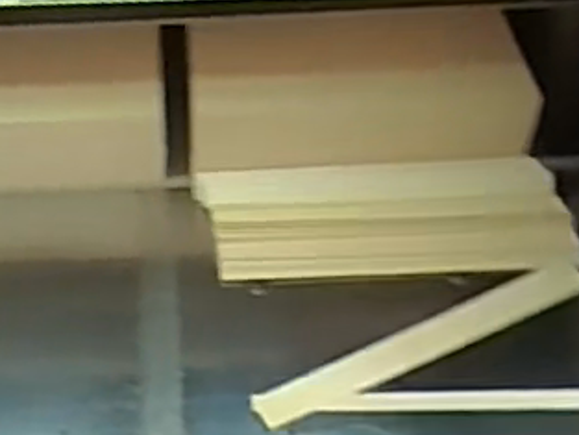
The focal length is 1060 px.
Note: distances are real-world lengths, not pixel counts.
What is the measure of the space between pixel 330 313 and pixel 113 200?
17.2 centimetres

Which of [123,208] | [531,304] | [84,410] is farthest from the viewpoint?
[123,208]

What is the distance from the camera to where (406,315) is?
617 millimetres

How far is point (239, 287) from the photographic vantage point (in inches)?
24.72

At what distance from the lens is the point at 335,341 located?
1.983ft

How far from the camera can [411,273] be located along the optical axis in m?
0.64

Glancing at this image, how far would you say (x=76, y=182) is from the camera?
69.1 cm

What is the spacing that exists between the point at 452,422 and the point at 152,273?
0.19 meters

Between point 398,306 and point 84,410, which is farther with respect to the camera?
point 398,306

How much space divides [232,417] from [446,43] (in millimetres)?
276

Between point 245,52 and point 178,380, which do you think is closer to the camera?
point 178,380

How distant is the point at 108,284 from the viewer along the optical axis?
62.5 centimetres

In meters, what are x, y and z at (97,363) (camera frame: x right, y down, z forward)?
(-0.107, 0.082, 0.589)

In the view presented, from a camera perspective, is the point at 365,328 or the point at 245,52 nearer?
the point at 365,328

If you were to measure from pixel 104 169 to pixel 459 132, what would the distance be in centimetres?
22.8

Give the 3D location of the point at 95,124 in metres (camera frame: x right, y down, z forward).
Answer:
(-0.123, -0.058, 0.665)

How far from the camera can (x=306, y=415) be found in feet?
1.86

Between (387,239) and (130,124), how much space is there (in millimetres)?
175

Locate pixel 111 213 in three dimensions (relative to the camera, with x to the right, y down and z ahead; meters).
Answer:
(-0.117, -0.002, 0.699)

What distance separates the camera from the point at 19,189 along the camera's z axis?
69.1 centimetres

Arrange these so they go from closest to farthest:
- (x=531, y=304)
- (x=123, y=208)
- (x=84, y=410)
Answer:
1. (x=84, y=410)
2. (x=531, y=304)
3. (x=123, y=208)

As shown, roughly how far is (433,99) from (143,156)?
7.39 inches

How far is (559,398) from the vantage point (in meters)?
0.58
